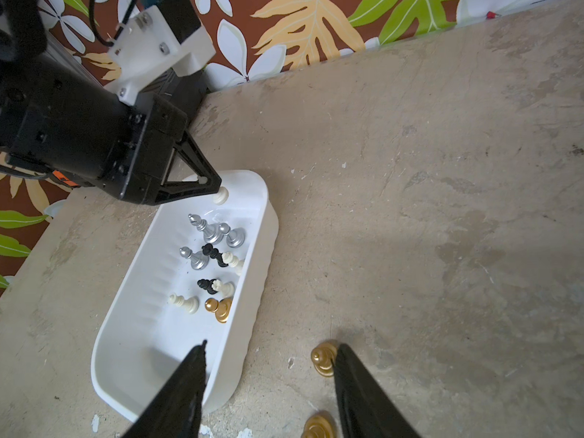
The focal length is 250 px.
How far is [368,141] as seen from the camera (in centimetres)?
33.5

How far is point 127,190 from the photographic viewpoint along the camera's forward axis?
0.139m

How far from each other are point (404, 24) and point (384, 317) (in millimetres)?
439

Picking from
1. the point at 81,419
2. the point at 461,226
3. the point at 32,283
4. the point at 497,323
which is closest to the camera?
the point at 497,323

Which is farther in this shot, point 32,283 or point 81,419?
point 32,283

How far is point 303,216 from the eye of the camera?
31.3 cm

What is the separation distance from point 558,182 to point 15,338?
781mm

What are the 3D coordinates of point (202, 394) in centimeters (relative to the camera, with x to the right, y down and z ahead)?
(-3.4, 6.2, 9.0)

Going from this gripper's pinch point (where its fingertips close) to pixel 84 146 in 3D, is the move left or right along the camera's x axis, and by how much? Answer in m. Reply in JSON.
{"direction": "left", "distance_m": 0.115}

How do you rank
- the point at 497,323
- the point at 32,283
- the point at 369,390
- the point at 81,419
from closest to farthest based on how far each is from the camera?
the point at 369,390 → the point at 497,323 → the point at 81,419 → the point at 32,283

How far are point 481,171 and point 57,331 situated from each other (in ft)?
2.038

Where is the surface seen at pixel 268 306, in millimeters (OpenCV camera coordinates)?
(-27, 90, 272)

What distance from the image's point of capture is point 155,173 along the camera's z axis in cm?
15.1

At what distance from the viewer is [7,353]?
382 mm

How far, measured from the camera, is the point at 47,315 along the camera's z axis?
39.2cm

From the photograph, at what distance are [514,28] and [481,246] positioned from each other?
296mm

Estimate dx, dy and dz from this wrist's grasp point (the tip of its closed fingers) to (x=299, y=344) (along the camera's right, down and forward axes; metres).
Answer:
(0.015, 0.065, 0.149)

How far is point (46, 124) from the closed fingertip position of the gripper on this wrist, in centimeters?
15.8

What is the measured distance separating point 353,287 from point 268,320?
95 millimetres

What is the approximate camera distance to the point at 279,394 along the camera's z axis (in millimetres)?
229

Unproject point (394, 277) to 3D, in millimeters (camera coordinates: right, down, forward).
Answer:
(96, 52, 246)

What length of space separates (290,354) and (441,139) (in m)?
0.276

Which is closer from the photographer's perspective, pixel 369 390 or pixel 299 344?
pixel 369 390

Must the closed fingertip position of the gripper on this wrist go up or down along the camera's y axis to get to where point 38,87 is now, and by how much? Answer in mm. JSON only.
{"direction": "up", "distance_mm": 113}

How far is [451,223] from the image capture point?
0.832ft

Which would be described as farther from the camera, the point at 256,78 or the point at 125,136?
the point at 256,78

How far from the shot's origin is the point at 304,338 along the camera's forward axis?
0.804 ft
